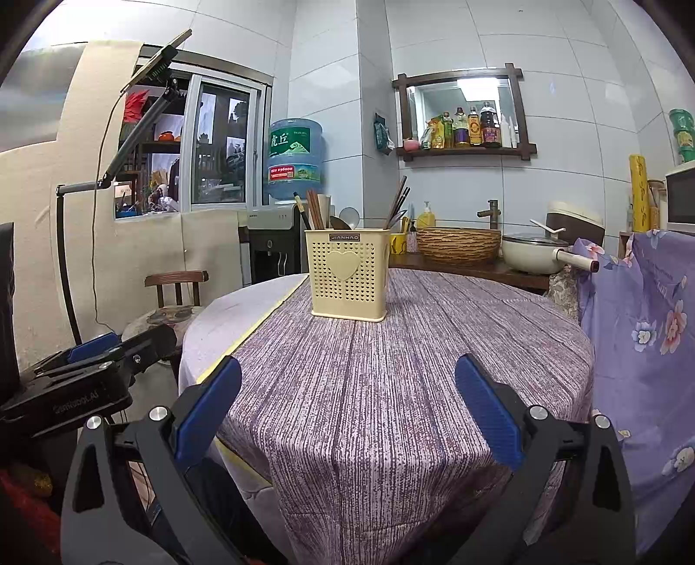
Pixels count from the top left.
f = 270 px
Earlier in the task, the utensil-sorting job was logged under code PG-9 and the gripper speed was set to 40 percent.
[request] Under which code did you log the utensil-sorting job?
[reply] I logged the utensil-sorting job under code PG-9.
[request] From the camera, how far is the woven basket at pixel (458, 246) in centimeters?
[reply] The distance from the camera to the woven basket at pixel (458, 246) is 93.2 cm.
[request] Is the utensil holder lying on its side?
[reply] No, the utensil holder is standing upright.
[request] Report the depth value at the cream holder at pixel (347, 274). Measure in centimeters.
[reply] The camera is separated from the cream holder at pixel (347, 274) by 44.1 cm.
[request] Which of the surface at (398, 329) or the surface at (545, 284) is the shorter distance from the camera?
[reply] Of the surface at (398, 329) and the surface at (545, 284), nearest the camera position is the surface at (398, 329).
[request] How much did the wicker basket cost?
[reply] I can't tell what the wicker basket cost from a photo.
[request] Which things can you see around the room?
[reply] I can see a table with a striped cloth, a utensil holder, a wicker basket, a pan, a large water bottle on a dispenser, a wooden chair, a window, and a mirror with a shelf of bottles.
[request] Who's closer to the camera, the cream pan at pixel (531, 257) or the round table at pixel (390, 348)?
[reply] Of the cream pan at pixel (531, 257) and the round table at pixel (390, 348), nearest the camera position is the round table.
